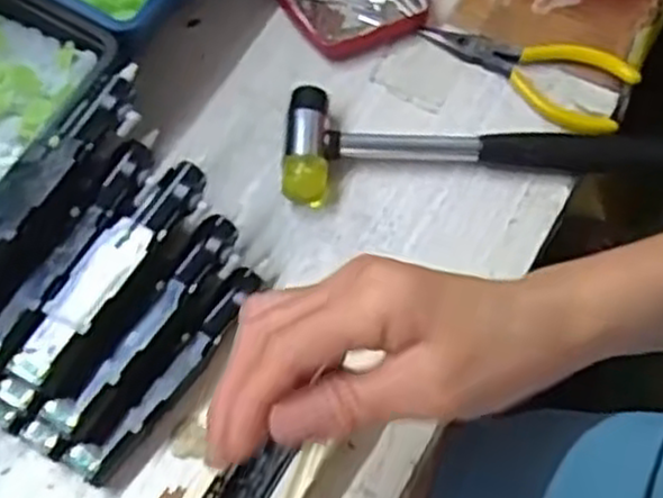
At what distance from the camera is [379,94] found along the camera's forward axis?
47.0 centimetres

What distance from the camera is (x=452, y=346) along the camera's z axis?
260 mm

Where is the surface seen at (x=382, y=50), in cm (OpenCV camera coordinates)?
(3.0, -11.5, 48.0)

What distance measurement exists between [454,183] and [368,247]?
5.9cm

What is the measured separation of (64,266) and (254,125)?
5.67 inches

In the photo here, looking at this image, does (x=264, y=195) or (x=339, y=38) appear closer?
(x=264, y=195)

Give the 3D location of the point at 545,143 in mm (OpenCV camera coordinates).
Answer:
(114, -56, 438)

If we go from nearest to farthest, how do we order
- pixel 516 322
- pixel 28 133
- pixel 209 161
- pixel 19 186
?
pixel 516 322, pixel 19 186, pixel 28 133, pixel 209 161

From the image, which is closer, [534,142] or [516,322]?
[516,322]

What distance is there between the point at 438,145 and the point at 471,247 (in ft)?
0.189

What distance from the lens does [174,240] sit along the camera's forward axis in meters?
0.402

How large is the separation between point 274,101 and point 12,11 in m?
0.141

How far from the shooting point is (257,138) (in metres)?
0.458

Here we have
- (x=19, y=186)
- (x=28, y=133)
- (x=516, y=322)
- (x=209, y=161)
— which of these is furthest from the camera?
(x=209, y=161)

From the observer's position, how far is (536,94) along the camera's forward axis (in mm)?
457

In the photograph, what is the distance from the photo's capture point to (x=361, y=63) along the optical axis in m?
0.479

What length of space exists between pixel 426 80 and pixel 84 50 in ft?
0.608

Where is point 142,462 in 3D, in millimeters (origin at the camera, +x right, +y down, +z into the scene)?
(-88, 99, 386)

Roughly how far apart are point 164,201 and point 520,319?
0.183 metres

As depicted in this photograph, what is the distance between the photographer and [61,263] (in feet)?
1.193

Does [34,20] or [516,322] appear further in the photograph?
[34,20]

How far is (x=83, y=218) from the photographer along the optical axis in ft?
1.224

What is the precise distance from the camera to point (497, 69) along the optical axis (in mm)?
469
